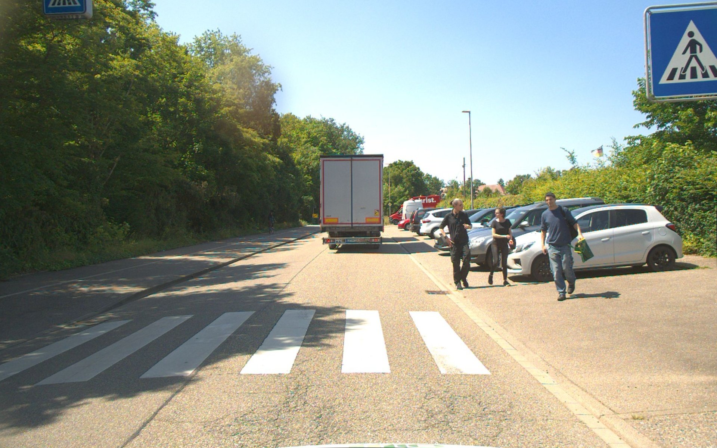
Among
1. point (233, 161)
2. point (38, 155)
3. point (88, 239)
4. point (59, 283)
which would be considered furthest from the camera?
point (233, 161)

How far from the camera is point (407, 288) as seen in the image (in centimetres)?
1275

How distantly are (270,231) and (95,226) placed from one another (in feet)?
90.6

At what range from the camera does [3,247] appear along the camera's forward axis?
55.1 ft

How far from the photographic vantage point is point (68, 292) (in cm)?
1294

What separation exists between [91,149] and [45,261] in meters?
9.04

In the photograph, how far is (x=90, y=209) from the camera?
2400 cm

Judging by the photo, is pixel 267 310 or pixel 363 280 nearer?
pixel 267 310

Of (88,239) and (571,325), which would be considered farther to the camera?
(88,239)

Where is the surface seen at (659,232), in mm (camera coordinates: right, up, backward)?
(6318, -250, -12921)

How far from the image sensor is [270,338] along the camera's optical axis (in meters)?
7.63

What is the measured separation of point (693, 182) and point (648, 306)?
805 centimetres

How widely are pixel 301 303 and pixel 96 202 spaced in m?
19.1

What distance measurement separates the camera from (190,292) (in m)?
13.5

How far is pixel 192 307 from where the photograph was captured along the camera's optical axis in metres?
10.9

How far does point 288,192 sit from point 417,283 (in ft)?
184

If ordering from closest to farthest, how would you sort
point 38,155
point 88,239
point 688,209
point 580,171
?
point 688,209, point 38,155, point 88,239, point 580,171

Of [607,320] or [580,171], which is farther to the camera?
[580,171]

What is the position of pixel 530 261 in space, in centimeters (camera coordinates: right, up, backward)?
(361, -85, -1310)

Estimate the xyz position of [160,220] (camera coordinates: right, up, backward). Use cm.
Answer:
(-1086, 0, -3214)

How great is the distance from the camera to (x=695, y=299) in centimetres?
916

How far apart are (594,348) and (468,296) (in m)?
4.80

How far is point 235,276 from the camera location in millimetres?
16203
